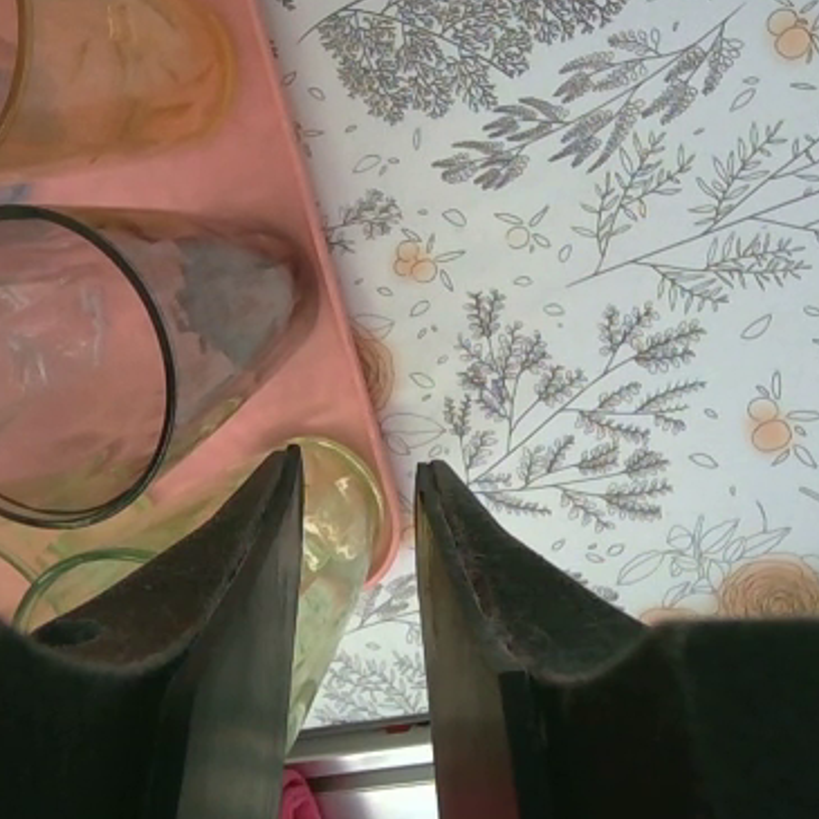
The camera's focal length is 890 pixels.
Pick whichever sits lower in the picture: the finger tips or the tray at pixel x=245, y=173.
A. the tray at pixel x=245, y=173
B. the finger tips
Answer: B
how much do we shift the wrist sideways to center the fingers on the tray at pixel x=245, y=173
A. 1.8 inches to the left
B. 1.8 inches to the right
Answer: A
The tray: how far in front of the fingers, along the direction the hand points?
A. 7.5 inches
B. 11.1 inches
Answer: A
